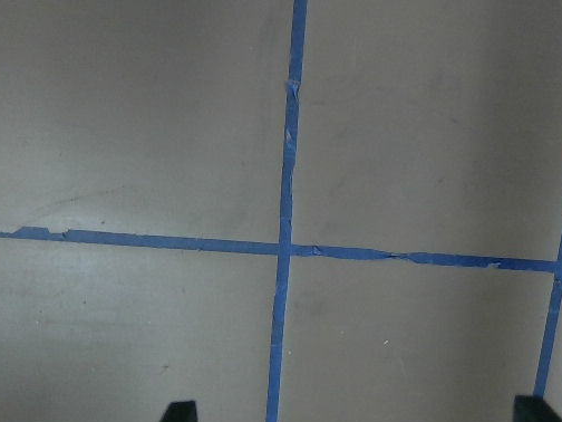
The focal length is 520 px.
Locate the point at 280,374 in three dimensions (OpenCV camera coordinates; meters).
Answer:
(0.000, 0.143, 0.449)

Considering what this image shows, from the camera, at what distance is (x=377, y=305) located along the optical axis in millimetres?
436

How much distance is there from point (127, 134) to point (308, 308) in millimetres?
204

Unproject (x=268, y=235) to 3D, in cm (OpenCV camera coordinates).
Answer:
(-1.0, 2.0, 42.7)

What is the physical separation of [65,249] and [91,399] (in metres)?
0.134

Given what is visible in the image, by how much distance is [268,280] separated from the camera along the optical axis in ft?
1.423

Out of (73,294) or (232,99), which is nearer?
(232,99)

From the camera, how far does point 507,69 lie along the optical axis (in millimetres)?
400

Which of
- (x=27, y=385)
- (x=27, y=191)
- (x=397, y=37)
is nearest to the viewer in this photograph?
(x=397, y=37)

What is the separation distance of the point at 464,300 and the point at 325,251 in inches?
5.07

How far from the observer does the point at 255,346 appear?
0.444 meters

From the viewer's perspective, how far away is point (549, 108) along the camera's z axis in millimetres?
404

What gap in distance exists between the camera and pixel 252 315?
0.440 metres

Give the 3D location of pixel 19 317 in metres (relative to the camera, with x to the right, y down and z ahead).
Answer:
(-0.217, 0.089, 0.444)

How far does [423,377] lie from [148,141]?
308 millimetres

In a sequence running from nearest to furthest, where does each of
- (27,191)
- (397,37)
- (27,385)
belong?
(397,37)
(27,191)
(27,385)

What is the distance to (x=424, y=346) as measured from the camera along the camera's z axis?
0.442 metres

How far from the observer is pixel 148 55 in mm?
404

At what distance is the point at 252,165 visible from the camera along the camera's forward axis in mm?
417

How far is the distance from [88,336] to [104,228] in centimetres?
9.5

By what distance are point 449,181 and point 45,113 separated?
32.5cm

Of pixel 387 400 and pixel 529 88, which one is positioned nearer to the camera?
pixel 529 88

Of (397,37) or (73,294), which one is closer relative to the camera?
(397,37)
